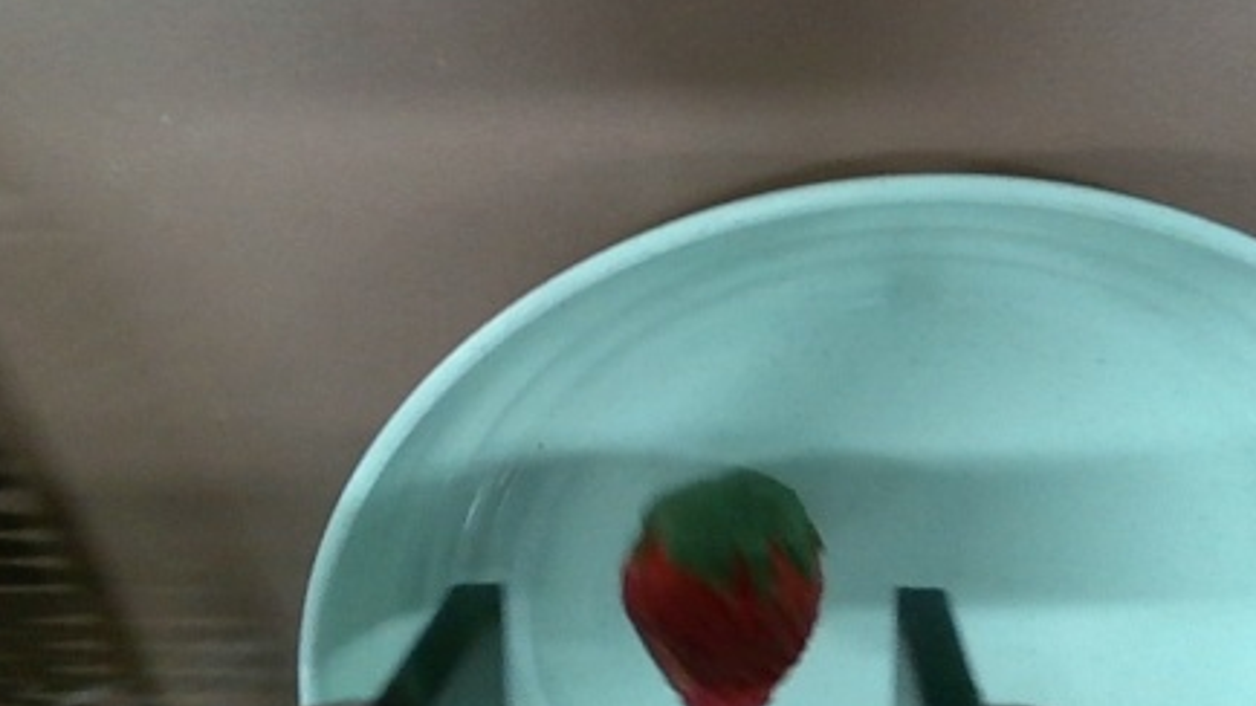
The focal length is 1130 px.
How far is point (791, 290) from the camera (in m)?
0.169
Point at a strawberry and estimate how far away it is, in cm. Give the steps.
Pixel: (722, 568)
Endpoints: (672, 493), (784, 672)
Size in pixels = √((784 − 672)² + (672 − 493)²) = 211 px
Physical size ≈ 3.3 cm
Distance from the camera = focal length × physical size ÷ size in pixels = 1130 × 3.3 ÷ 211 = 17.7 cm
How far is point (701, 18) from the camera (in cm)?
16.1
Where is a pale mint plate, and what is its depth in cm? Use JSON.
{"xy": [1216, 522], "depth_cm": 18.1}
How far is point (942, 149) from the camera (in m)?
0.166
